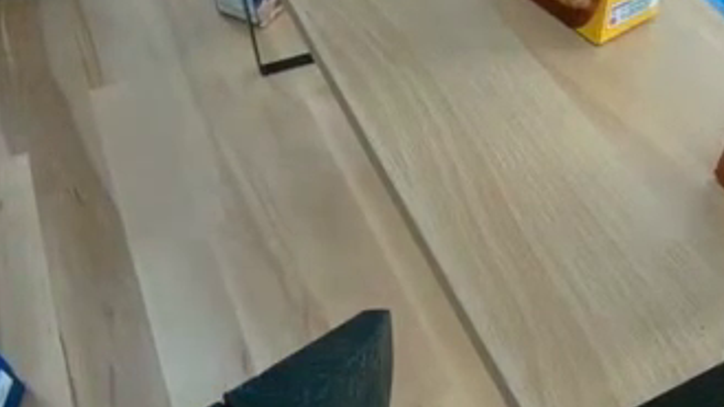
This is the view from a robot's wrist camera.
Q1. Is it the case that point (553, 355) lies farther from the camera than point (428, 14)?
A1. No.

Q2. What's the z-distance of point (384, 207) from the camera? Use inches.
A2. 18.2 in.

Q3. How much more depth does point (388, 243) have than point (408, 170)? Use inches.
A3. 6.3 in.

